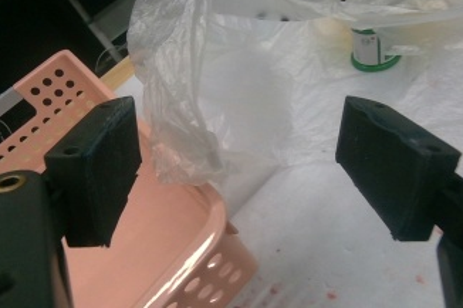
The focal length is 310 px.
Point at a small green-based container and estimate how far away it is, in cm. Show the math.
Location: (369, 60)
Edge pixels: (374, 72), (376, 35)
Apparent size = sqrt((376 - 374)**2 + (72 - 35)**2) = 37 px
True size ~ 2.9 cm
Depth = focal length * true size / apparent size = 310 * 2.9 / 37 = 24.3 cm
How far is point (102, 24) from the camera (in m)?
1.534
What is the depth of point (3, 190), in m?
0.068
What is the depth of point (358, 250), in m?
0.176
